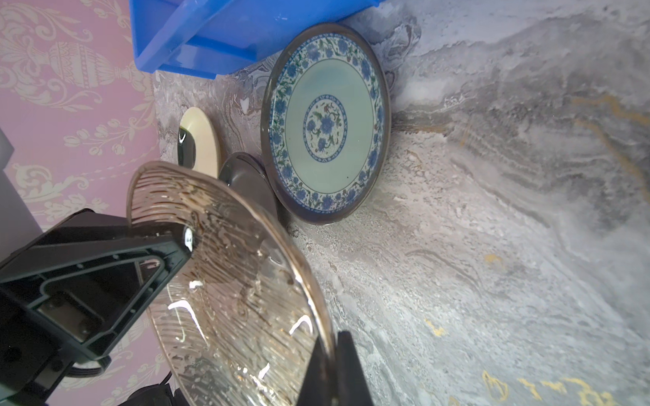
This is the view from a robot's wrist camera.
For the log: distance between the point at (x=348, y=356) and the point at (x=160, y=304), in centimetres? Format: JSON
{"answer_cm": 15.4}
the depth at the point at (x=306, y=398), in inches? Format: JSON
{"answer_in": 2.6}
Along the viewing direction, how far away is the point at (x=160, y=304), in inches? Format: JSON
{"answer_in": 7.0}
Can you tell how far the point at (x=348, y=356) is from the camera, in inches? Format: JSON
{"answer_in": 3.2}
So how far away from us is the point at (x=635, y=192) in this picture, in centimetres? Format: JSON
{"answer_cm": 11.0}
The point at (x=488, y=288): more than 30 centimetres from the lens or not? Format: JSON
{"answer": false}
